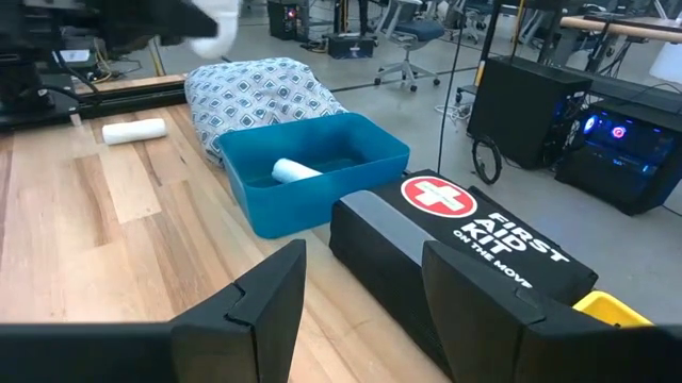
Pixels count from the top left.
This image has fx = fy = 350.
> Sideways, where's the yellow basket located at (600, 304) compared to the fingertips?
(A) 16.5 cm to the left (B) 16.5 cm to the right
B
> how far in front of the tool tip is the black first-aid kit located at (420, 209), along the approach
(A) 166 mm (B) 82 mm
A
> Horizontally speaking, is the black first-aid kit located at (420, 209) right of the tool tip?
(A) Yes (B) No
A
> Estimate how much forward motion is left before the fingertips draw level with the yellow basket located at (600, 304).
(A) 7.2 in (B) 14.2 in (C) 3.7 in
C
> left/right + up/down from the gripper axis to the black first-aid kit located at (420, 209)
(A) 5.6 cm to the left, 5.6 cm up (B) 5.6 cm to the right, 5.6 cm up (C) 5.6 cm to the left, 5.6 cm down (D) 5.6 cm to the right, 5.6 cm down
D
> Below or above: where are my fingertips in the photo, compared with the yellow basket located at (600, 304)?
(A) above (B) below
A
